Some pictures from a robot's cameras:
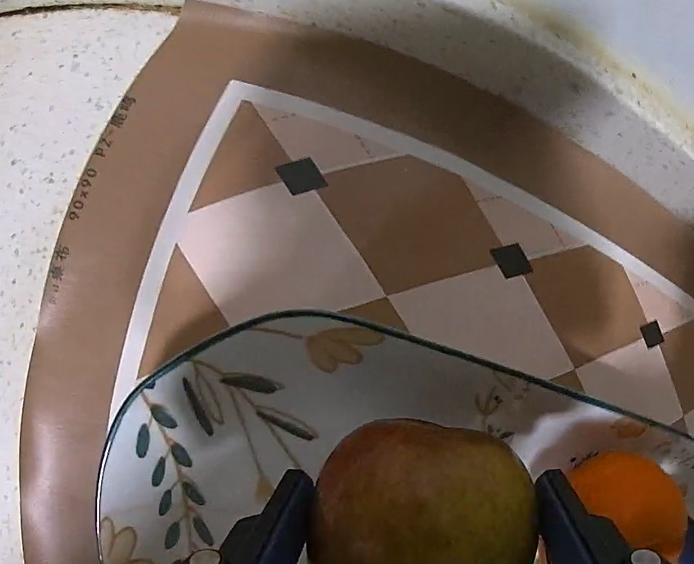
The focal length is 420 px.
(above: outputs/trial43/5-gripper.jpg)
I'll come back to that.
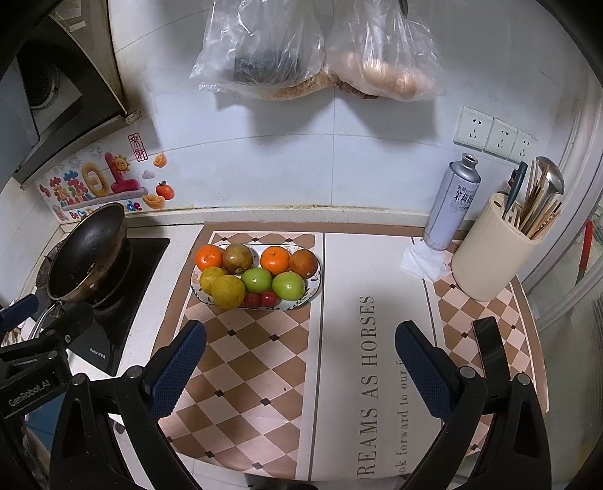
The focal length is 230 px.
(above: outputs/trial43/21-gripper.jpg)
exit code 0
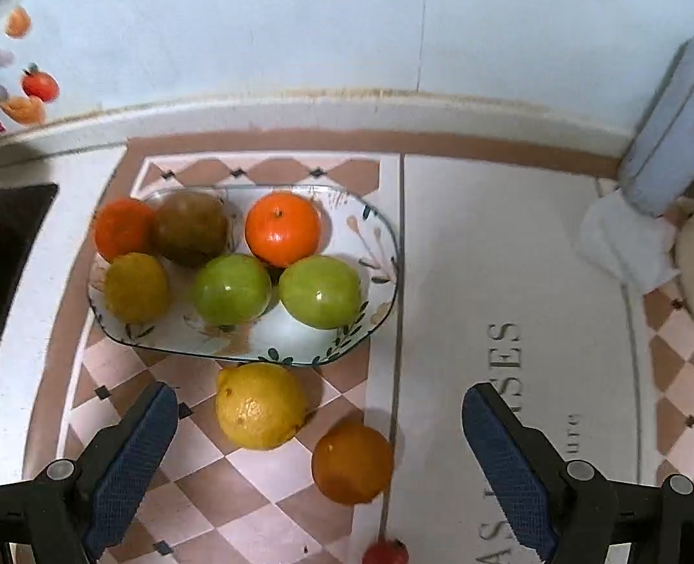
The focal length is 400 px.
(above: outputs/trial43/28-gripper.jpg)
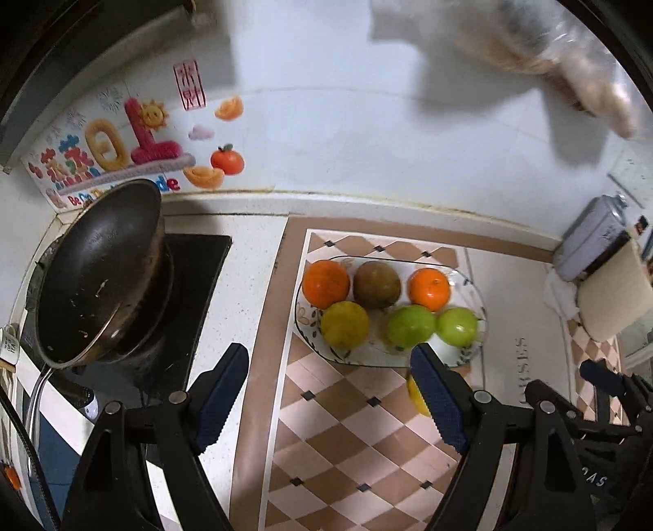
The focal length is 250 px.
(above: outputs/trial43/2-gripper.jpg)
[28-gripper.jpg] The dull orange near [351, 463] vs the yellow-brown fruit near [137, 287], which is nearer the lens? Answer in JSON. {"answer": "dull orange"}
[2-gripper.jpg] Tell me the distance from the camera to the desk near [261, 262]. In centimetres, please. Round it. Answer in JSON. {"answer_cm": 40}
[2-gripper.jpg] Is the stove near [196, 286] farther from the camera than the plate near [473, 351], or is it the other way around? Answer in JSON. {"answer": "stove"}
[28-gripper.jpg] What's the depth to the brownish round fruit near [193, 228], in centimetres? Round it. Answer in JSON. {"answer_cm": 30}
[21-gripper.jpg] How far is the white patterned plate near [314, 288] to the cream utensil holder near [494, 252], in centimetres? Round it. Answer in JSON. {"answer_cm": 37}
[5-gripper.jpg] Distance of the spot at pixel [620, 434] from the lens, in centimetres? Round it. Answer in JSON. {"answer_cm": 13}
